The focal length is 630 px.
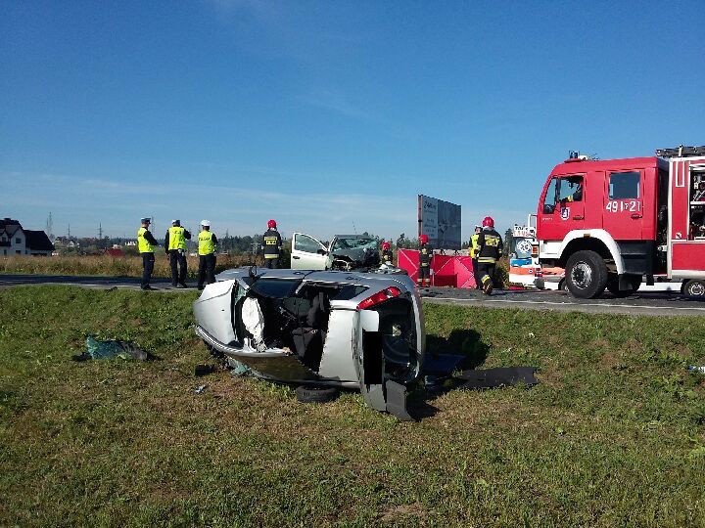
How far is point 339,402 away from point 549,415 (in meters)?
2.27

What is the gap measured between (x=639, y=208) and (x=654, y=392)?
234 inches

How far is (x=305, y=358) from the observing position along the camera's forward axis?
24.2 ft

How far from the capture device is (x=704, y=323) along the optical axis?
29.9 feet

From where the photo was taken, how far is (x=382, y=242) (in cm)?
2061

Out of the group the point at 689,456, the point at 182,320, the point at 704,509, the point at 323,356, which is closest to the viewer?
the point at 704,509

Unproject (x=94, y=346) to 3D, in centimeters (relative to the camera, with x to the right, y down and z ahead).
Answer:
(-397, 127, 966)

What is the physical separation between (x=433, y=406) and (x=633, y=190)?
762cm

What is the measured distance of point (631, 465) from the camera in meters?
4.95

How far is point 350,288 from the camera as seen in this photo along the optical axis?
714cm

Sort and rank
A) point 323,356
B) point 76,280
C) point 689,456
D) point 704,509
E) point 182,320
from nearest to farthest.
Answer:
point 704,509 < point 689,456 < point 323,356 < point 182,320 < point 76,280

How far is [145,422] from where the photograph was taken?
20.4 feet

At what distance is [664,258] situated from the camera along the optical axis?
1209cm

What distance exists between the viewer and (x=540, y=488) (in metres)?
4.52

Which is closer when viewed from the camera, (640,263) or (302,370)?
(302,370)

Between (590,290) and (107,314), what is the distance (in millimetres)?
9837

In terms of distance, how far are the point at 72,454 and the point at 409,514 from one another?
9.64 ft

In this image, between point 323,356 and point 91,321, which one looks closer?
point 323,356

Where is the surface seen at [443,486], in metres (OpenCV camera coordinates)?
(0.65, 1.61, 4.54)

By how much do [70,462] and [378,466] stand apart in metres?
2.46

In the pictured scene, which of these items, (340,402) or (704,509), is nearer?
(704,509)

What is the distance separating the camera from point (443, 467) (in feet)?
16.3

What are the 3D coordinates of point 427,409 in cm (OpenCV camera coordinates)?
(82, 159, 689)
